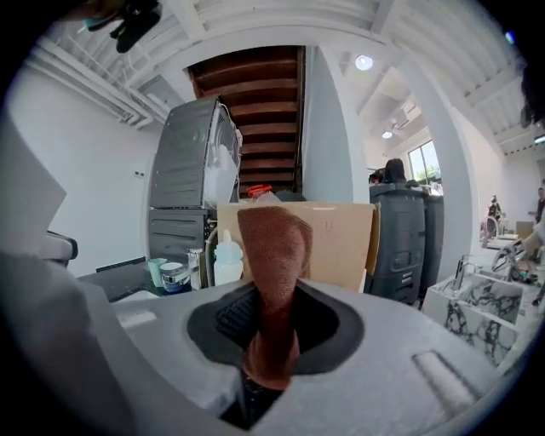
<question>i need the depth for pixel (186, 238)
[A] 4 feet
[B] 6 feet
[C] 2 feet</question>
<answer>C</answer>
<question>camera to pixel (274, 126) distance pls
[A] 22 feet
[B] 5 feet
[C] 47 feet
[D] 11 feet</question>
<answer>B</answer>
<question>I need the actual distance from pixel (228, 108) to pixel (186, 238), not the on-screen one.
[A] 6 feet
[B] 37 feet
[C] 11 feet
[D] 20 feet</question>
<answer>A</answer>
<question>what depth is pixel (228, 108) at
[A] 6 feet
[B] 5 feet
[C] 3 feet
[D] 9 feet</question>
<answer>B</answer>
